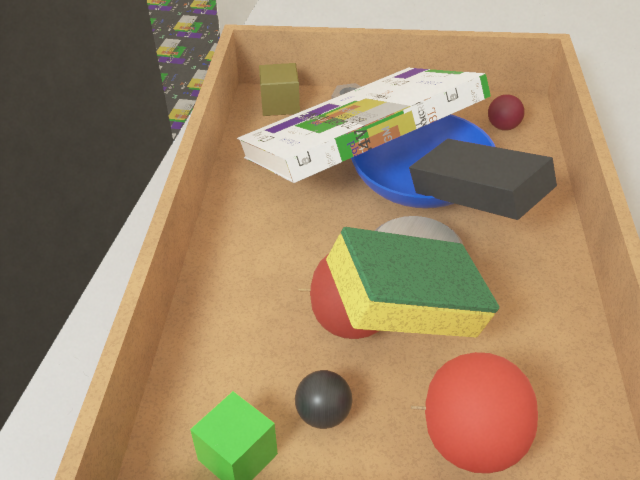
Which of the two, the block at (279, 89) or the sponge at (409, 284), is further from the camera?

The block

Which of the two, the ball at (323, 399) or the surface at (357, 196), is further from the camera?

The surface at (357, 196)

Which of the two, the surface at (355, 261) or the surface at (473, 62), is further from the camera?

The surface at (473, 62)

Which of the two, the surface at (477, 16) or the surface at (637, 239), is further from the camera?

The surface at (477, 16)

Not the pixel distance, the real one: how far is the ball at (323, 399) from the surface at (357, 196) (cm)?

27.4 cm

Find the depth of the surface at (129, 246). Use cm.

69.1 cm

